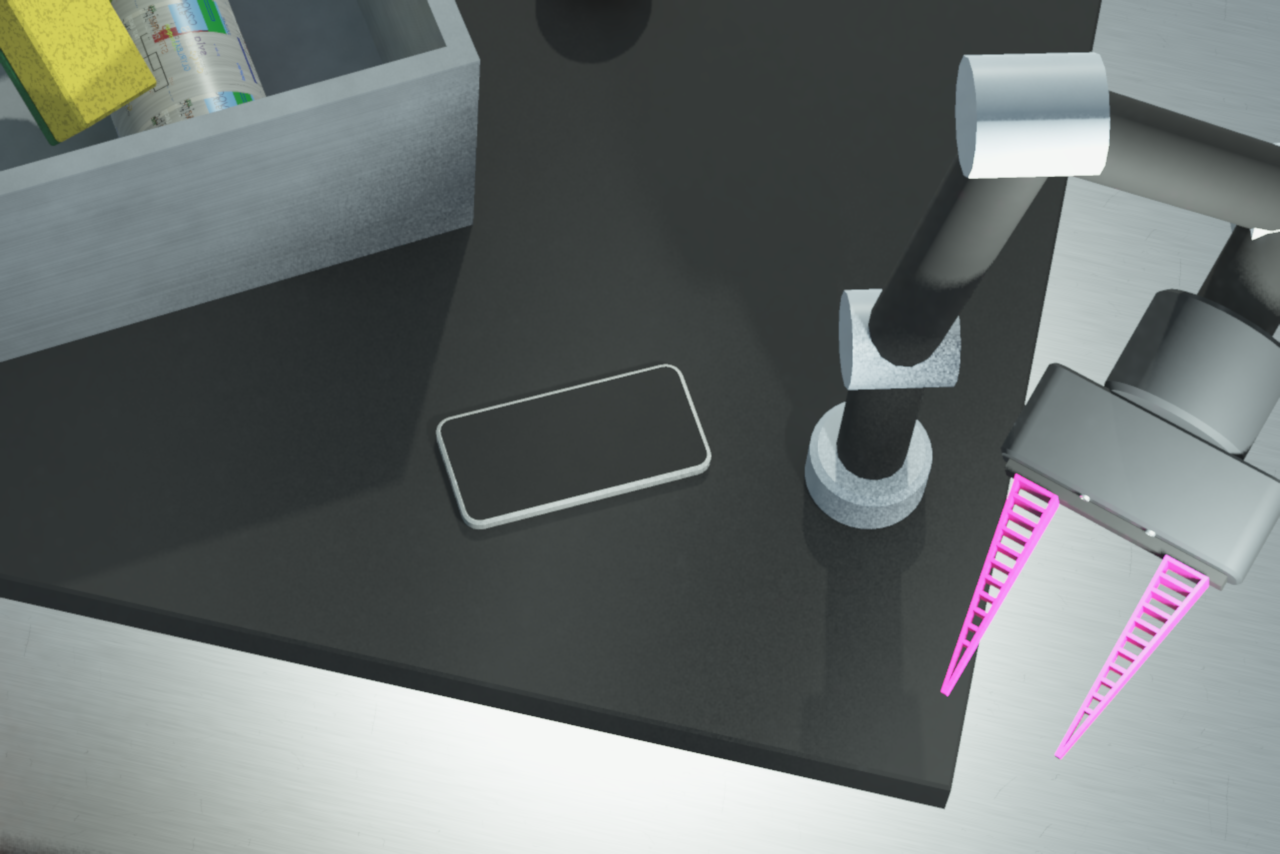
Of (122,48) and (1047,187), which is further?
(1047,187)

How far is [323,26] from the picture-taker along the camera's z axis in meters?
2.23

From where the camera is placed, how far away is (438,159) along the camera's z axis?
2098mm

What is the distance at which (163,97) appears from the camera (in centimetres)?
210.1

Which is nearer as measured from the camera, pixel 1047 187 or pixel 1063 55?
pixel 1063 55

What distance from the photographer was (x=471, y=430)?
2.10 meters

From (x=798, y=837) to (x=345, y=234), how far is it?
0.84 meters

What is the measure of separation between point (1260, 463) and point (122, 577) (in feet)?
3.95

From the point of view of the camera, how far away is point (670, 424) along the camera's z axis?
2.11 m

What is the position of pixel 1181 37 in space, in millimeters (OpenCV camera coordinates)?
(457, -328, 3164)

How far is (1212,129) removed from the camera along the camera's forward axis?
1.67 meters

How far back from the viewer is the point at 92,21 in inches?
80.57

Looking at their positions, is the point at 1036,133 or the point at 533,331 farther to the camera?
the point at 533,331

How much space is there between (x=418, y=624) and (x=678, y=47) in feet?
1.35

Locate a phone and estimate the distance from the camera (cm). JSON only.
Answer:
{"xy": [572, 446], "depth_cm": 210.0}

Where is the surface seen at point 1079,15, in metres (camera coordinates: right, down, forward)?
(0.266, -0.249, 2.271)

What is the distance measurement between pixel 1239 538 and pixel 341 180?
609mm

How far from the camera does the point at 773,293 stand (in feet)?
7.10
